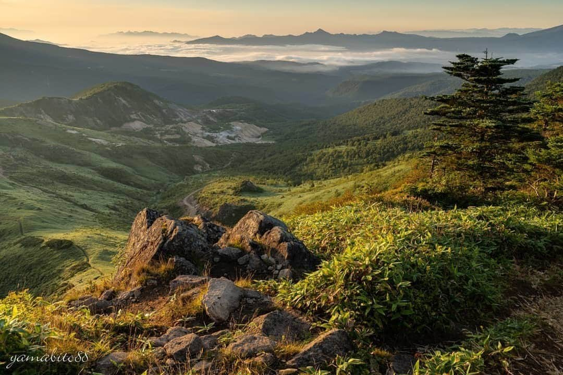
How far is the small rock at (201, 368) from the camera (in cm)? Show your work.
Edges: (192, 367), (211, 367)
Actual size ≈ 36.4 cm
Size in pixels = 211 - 192 = 19 px
Focal length ≈ 310 px
Depth = focal length · actual size / size in pixels = 310 · 36.4 / 19 = 593.9 cm
